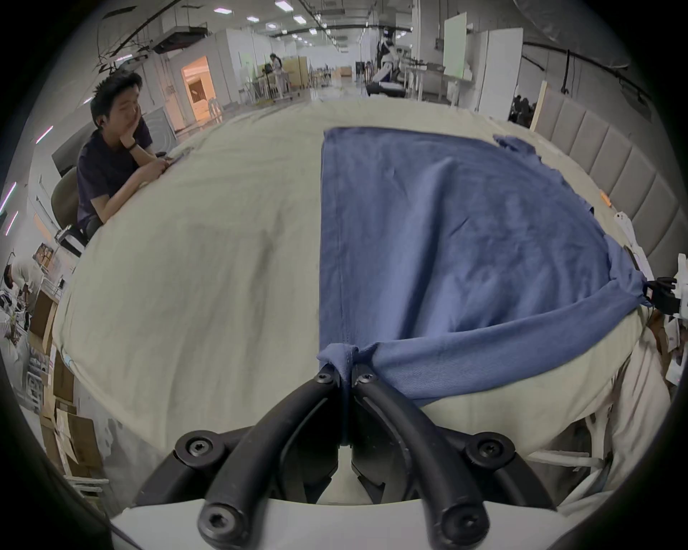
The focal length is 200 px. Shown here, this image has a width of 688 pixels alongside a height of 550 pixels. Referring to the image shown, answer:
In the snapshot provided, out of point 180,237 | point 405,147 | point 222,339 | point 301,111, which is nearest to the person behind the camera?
point 222,339

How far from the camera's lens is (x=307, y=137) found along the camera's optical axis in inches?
13.91

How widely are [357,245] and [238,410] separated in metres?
0.17

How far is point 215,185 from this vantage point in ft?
0.89

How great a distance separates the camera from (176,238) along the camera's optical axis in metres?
0.21

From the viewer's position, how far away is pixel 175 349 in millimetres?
133

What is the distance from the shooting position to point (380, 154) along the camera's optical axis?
0.27 meters

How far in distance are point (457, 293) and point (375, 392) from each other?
0.12 m

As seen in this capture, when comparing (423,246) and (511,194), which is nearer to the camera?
(423,246)

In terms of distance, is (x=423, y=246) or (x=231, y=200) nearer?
(x=423, y=246)

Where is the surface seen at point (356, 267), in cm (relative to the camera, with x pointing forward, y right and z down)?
(17.2, 1.0, -0.7)

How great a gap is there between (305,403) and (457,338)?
10.5cm

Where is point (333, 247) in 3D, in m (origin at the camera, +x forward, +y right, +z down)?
(0.184, -0.010, -0.026)

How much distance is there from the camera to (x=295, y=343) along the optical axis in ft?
0.46

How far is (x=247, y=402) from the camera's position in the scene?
0.12 metres

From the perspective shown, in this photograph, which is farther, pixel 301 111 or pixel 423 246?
pixel 301 111

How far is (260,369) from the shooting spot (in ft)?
0.43

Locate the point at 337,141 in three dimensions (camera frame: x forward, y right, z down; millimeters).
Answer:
(309, -12, -236)

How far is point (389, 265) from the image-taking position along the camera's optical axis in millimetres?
170

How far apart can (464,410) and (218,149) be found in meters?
0.66

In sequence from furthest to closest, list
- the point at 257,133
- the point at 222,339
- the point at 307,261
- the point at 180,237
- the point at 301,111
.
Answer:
the point at 301,111 → the point at 257,133 → the point at 180,237 → the point at 307,261 → the point at 222,339

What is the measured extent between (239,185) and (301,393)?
0.29 metres

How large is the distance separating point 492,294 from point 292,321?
167 mm
